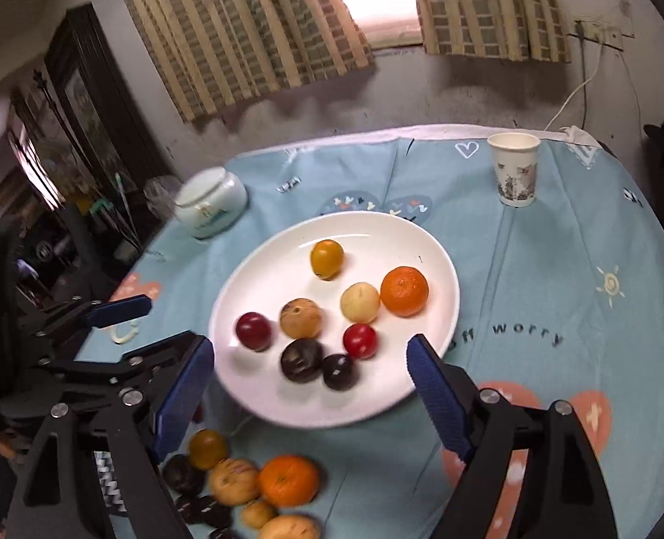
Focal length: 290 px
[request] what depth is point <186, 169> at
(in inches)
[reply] 54.7 inches.
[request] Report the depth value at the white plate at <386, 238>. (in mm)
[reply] 321 millimetres.
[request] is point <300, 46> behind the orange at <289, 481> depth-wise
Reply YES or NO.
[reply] YES.
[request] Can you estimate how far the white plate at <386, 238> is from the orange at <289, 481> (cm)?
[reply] 26.1 centimetres.
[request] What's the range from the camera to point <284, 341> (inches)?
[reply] 11.0 inches.
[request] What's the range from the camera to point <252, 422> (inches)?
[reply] 9.0 inches.
